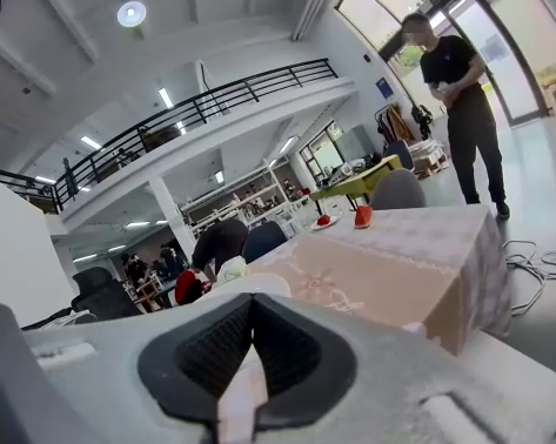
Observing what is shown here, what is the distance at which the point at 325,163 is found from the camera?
5307mm

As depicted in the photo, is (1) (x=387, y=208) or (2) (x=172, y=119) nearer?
(1) (x=387, y=208)

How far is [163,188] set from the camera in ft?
8.702

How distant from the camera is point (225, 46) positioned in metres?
2.987

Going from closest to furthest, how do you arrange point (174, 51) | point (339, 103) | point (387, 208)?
point (387, 208)
point (174, 51)
point (339, 103)

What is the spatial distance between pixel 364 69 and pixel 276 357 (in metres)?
5.179

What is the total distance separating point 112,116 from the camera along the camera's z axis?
2648 millimetres

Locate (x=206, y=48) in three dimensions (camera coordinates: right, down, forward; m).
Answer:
(-1.570, -4.085, 2.812)

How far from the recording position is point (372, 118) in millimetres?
3840

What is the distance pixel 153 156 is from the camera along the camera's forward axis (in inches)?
99.81

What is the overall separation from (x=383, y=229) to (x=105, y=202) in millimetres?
3979

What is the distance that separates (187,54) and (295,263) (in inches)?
194.85

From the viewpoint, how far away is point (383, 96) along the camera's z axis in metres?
3.257

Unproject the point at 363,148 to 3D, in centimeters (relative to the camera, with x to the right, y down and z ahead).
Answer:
(231.1, -187.6, 429.0)

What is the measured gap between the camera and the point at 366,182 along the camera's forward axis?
1.534 meters

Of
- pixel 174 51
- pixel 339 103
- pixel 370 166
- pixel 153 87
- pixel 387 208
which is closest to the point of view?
pixel 387 208

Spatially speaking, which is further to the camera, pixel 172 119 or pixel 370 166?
pixel 172 119

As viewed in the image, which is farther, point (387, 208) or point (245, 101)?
point (245, 101)

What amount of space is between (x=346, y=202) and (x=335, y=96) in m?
2.518

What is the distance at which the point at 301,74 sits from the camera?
3554mm

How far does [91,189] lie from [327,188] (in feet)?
13.341

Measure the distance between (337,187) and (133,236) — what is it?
19.367ft

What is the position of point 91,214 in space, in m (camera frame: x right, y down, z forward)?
(-3.523, -0.045, 2.294)
